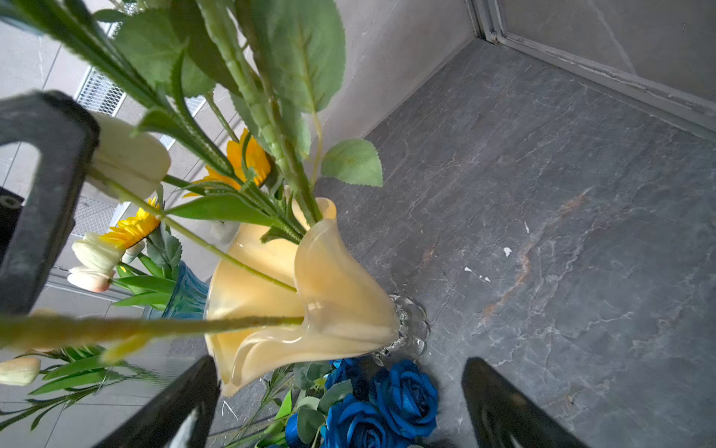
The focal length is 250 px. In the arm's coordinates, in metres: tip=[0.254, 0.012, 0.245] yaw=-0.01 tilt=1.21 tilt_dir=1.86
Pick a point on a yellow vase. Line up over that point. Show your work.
Yellow vase: at (346, 310)
Where the gripper would land: (495, 404)
Gap right in the picture ≈ -0.054 m
Gap up in the picture ≈ 0.050 m
Picture right, in the arm's axes = (cos(yaw), sin(yaw)) = (cos(-0.01), sin(-0.01)) = (1.000, -0.010)
Picture up, in the arm's axes = (-sin(yaw), cos(yaw)) = (0.010, 1.000)
Move = gap right × picture right + gap up × picture up = -0.054 × (1.000, -0.010) + 0.050 × (0.010, 1.000) = (-0.053, 0.051) m
Target = tip + move = (0.254, 0.012) + (-0.053, 0.051) = (0.201, 0.063) m
Distance to move = √((-0.053)² + 0.051²) = 0.074 m
Lined up before moving (within 0.02 m)? 0.074 ≥ 0.02, so no
